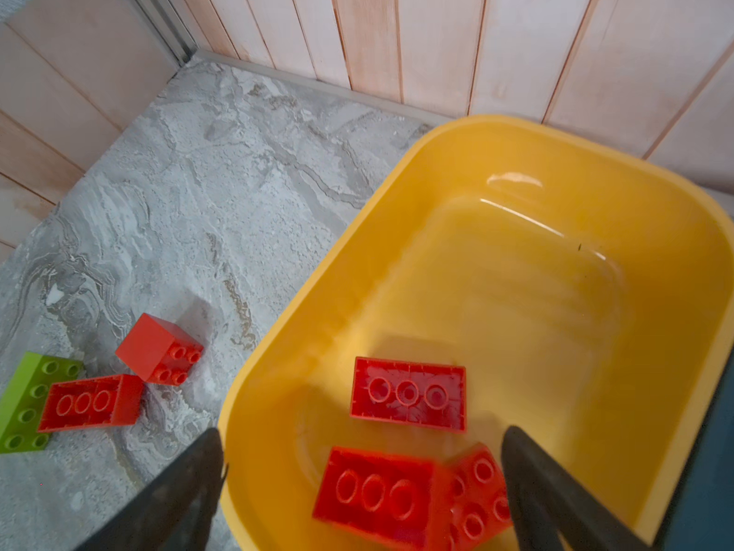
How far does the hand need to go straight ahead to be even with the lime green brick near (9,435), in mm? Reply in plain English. Still 81mm.
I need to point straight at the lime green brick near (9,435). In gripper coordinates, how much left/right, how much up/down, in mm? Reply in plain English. Shift 250mm to the left and 107mm down.
